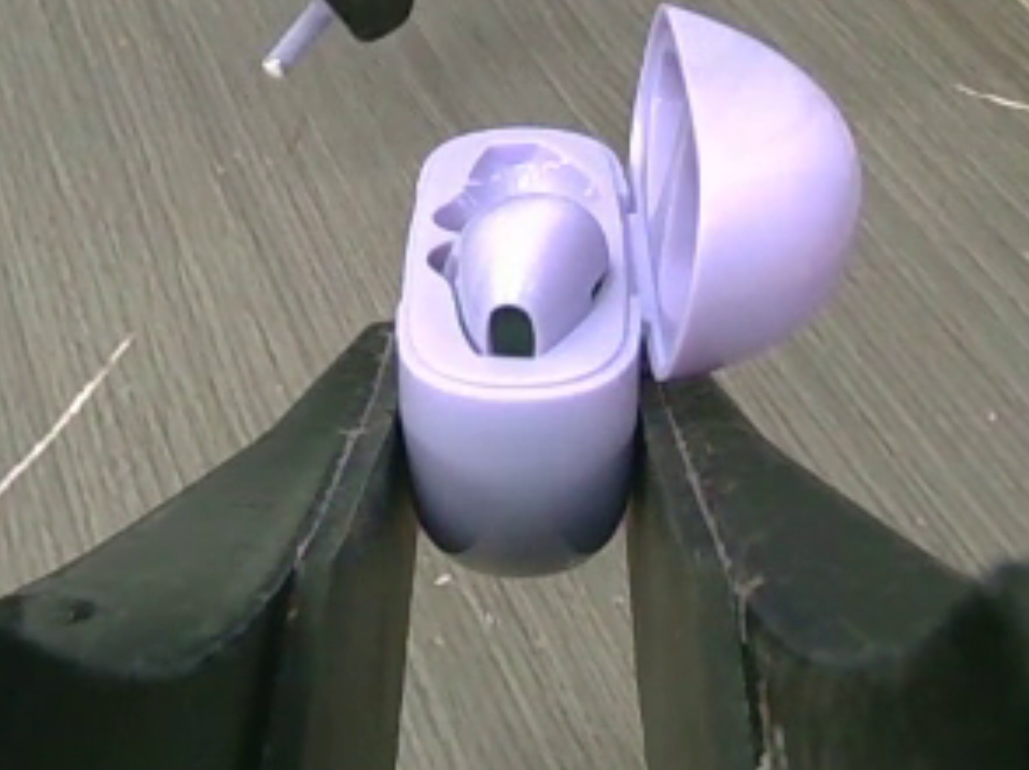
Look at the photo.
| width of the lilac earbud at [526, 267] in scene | 14 mm |
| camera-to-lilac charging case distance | 104 mm |
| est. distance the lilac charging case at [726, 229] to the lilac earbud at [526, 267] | 17 mm |
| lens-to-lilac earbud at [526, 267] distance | 111 mm |
